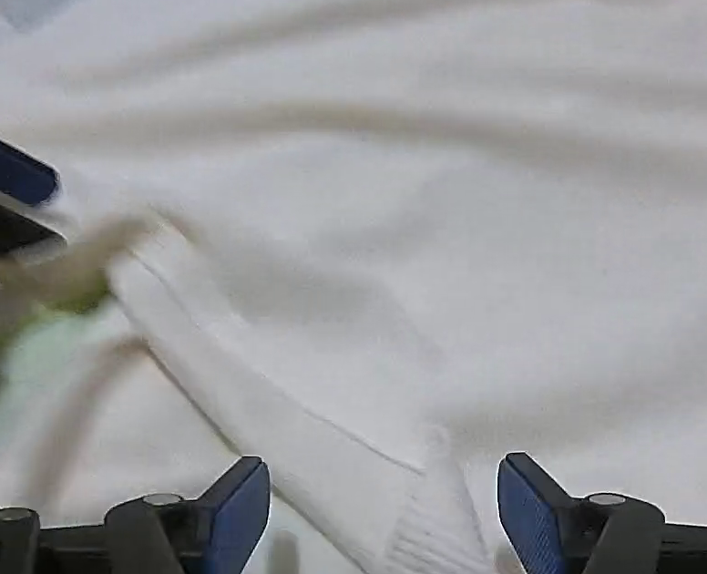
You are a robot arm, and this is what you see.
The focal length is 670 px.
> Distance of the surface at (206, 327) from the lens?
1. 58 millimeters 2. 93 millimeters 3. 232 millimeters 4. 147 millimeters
3
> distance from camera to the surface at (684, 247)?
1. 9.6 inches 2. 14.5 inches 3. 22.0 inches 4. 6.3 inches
1
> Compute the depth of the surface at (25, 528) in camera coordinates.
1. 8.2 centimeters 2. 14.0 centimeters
1
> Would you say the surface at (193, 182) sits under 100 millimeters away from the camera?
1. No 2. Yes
1
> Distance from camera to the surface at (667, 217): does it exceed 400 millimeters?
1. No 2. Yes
1
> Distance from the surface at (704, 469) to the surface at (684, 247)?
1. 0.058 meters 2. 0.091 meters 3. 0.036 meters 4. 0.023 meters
2
